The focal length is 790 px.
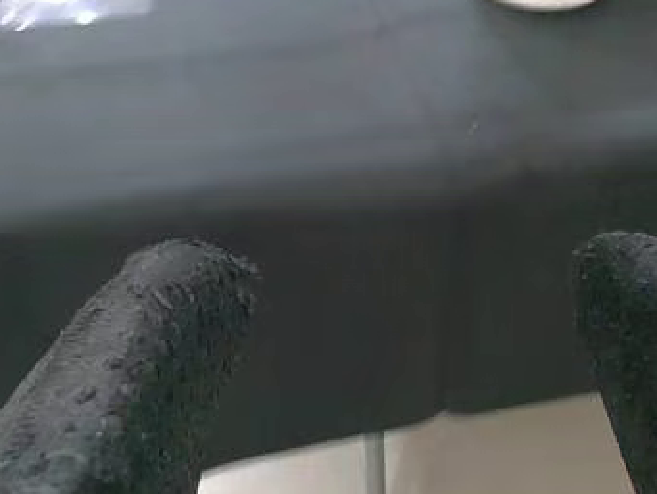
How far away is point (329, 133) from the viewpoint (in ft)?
0.754

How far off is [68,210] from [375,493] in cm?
82.7

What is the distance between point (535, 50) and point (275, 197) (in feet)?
0.341

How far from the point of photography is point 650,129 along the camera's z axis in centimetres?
22.7

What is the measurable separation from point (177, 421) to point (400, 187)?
15.3 centimetres

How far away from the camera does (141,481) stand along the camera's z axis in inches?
2.66

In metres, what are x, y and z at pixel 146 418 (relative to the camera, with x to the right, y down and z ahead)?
(-0.015, 0.015, 0.068)

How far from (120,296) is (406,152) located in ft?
0.511

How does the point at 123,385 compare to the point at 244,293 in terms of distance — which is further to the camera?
the point at 244,293

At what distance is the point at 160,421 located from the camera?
0.071 m

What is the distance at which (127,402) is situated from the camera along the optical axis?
2.59 inches

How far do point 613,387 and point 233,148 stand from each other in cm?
15.3

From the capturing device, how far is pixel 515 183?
220 mm

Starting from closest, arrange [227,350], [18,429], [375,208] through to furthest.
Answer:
[18,429], [227,350], [375,208]

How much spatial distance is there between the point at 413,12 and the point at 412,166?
79 millimetres

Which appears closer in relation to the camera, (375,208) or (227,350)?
(227,350)

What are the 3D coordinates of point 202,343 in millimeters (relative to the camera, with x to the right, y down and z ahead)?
(-13, 10, 85)

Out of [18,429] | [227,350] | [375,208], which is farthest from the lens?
[375,208]

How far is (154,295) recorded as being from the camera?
0.080m

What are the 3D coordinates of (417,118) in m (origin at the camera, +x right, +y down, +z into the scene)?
(0.027, -0.038, 0.234)

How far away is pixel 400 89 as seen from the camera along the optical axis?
24.4 cm

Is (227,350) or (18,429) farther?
(227,350)

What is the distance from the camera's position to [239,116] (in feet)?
0.771
